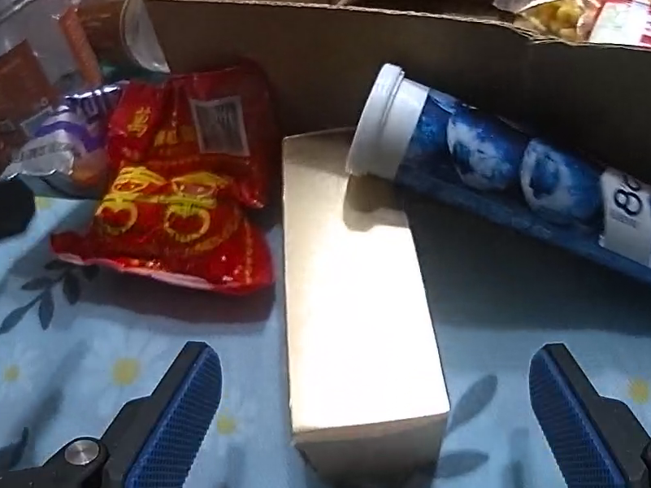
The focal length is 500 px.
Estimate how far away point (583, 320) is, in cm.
15.6
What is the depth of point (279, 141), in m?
0.187
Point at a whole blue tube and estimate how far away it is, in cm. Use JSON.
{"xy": [557, 190], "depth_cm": 12.7}
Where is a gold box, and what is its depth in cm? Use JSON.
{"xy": [358, 292], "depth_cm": 12.3}
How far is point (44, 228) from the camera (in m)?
0.215
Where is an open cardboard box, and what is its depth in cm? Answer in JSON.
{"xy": [468, 64], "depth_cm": 13.2}
